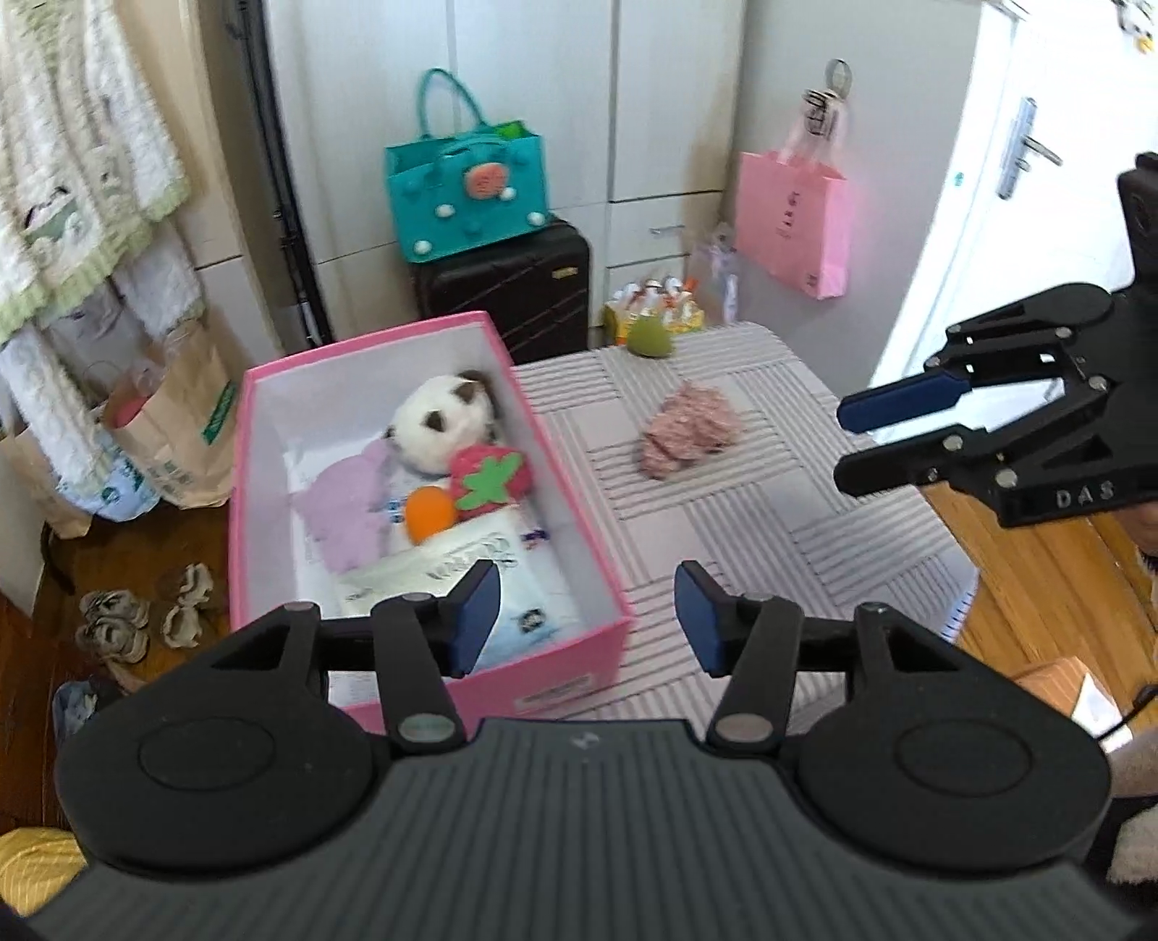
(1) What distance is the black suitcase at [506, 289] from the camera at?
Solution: The black suitcase at [506, 289] sits about 1004 mm away.
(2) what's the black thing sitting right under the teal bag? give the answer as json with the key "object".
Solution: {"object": "suitcase"}
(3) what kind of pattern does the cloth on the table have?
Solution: it has blocks of grey stripes running in different directions.
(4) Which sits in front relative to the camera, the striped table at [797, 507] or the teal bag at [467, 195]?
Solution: The striped table is nearer the lens.
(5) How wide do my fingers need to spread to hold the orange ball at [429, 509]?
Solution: About 40 mm, judging by the image.
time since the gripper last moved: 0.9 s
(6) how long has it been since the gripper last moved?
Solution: it's been 0.9 s since the gripper last moved.
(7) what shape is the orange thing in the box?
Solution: it's round, like a ball.
